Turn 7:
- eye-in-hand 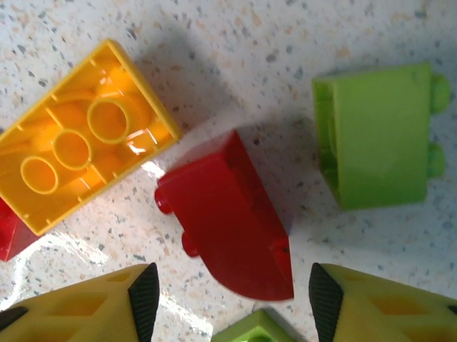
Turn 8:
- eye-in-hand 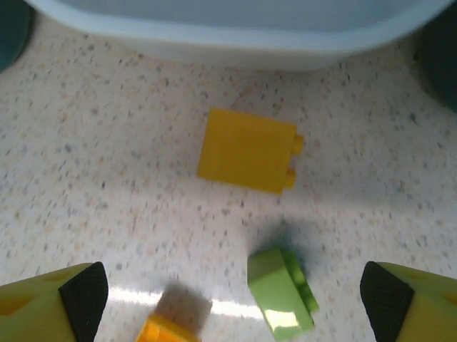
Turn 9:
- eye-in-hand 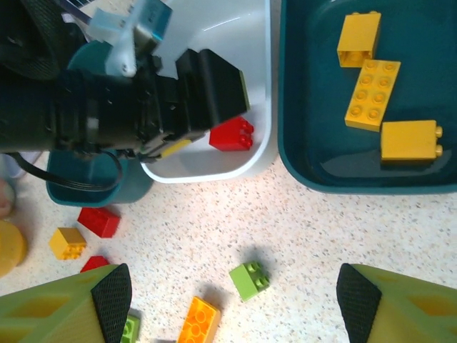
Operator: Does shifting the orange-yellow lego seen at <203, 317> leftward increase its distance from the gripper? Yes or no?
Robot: yes
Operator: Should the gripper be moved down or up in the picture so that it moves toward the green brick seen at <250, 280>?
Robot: down
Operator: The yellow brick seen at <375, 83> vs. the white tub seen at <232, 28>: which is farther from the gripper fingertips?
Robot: the white tub
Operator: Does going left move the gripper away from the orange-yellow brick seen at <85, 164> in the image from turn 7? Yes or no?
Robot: no
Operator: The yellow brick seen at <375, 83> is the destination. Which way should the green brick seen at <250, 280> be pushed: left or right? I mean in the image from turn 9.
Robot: right
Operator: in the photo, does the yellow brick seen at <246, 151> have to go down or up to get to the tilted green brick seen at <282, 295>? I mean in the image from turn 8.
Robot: down
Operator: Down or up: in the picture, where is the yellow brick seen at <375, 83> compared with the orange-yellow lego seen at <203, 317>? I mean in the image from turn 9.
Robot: up
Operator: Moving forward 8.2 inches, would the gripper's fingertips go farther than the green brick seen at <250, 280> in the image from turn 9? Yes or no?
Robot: yes
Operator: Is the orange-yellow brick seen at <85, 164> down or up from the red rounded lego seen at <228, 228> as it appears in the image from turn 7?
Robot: up
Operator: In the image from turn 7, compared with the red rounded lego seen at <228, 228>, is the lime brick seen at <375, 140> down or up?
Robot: up
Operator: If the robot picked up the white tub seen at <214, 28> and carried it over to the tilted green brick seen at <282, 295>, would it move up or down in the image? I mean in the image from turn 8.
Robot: down
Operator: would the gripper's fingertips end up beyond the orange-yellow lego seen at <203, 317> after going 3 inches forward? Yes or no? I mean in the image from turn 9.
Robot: no
